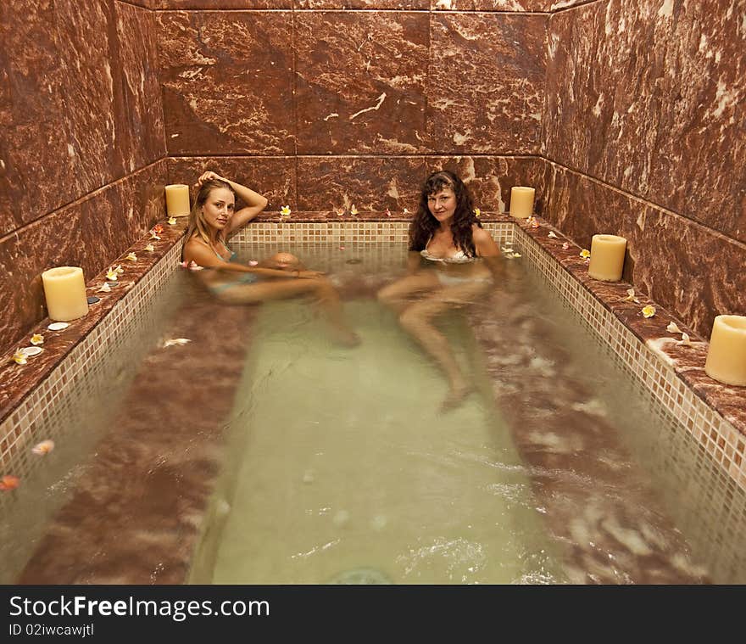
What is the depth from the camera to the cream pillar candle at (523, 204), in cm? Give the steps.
Edge pixels: (521, 186), (521, 219)
Real span across the line of sight ≈ 21.7 cm
Apparent span = 219 − 186 = 33 px
Focal length ≈ 680 px
Distance = focal length × real span / apparent span = 680 × 21.7 / 33 = 447.2 cm
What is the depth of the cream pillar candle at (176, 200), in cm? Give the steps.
Edge pixels: (177, 184), (177, 218)
Real span across the line of sight ≈ 21.7 cm
Apparent span = 218 − 184 = 34 px
Distance = focal length × real span / apparent span = 680 × 21.7 / 34 = 434.0 cm
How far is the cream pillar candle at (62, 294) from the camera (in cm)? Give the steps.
Edge pixels: (60, 267), (70, 321)
Real span across the line of sight ≈ 20.2 cm
Apparent span = √((70 − 60)² + (321 − 267)²) = 55 px
Distance = focal length × real span / apparent span = 680 × 20.2 / 55 = 249.7 cm
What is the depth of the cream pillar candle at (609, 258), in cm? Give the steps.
Edge pixels: (608, 234), (608, 281)
Real span across the line of sight ≈ 20.9 cm
Apparent span = 281 − 234 = 47 px
Distance = focal length × real span / apparent span = 680 × 20.9 / 47 = 302.4 cm
